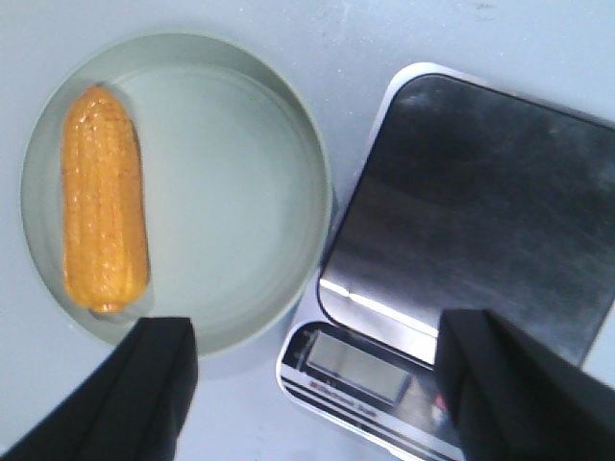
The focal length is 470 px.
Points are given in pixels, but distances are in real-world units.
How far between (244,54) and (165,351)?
0.690 feet

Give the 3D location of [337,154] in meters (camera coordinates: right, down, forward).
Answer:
(0.020, -0.039, 0.284)

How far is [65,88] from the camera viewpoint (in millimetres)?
285

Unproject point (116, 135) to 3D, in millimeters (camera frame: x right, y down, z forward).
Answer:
(-111, -49, 281)

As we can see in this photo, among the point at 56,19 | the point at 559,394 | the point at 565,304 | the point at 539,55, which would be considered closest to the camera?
the point at 559,394

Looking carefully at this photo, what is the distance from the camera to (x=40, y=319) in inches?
12.65

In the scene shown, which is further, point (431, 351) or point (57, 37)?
point (57, 37)

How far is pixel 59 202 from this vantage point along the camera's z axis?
30.4 cm

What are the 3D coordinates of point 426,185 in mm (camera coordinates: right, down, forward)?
(62, -17, 244)

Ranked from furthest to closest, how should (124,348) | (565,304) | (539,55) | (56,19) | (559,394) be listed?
(56,19) → (539,55) → (565,304) → (124,348) → (559,394)

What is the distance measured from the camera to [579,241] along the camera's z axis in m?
0.232

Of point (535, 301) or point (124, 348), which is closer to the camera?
point (124, 348)

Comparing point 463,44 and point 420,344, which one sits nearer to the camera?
point 420,344

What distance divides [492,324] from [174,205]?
0.236 meters

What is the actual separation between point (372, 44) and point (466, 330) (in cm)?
22.4

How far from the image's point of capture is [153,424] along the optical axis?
0.257 feet

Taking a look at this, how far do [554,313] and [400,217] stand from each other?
3.47 inches

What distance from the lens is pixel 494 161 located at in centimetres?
23.8

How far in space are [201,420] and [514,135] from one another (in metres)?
0.252

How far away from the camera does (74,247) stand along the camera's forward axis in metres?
0.271

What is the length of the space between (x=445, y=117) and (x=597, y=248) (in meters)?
0.097

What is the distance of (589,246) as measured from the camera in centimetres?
23.2

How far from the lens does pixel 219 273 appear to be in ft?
0.969
